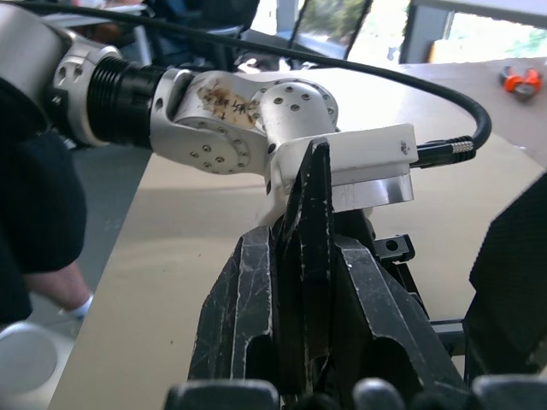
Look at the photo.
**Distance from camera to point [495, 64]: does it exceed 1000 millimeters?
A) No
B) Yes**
A

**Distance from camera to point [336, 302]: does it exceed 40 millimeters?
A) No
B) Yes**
B

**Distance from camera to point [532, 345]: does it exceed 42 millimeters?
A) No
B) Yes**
B

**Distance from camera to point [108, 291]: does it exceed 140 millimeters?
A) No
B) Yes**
B

